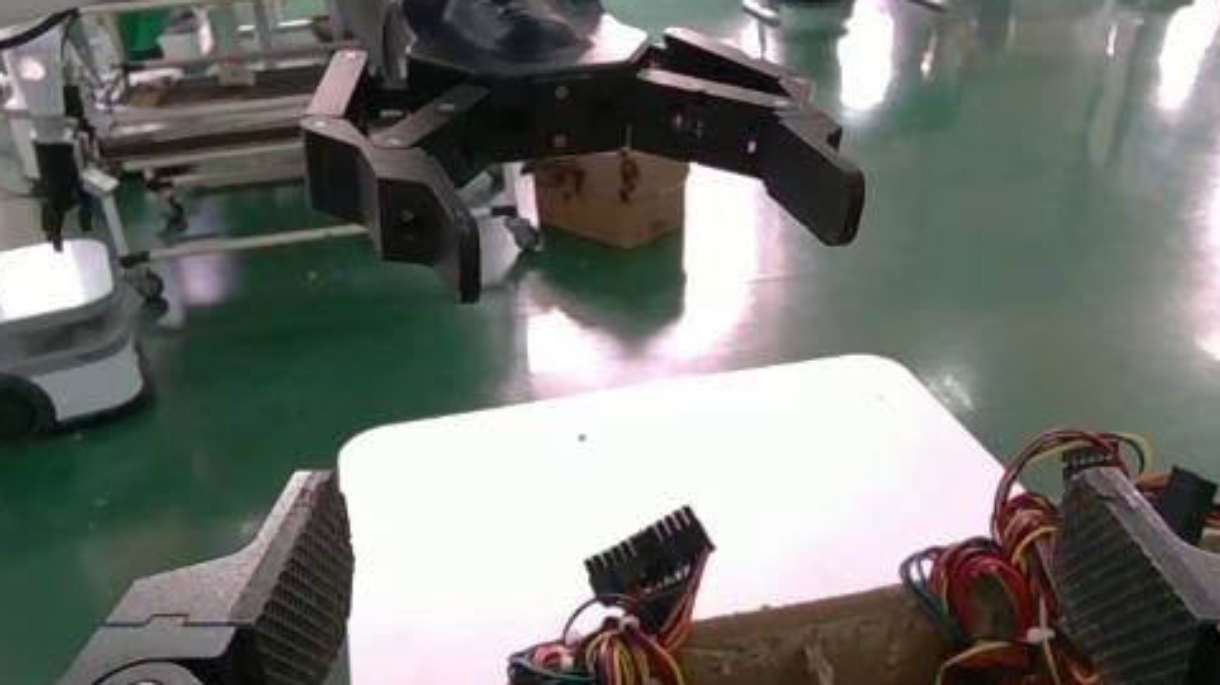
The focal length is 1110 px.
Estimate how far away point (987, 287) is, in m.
2.566
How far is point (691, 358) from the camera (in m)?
2.341
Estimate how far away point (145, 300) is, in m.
2.639
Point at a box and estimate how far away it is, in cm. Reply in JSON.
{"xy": [612, 191], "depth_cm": 276.7}
